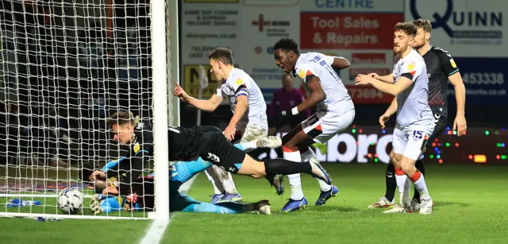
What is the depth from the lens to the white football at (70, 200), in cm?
1553.1
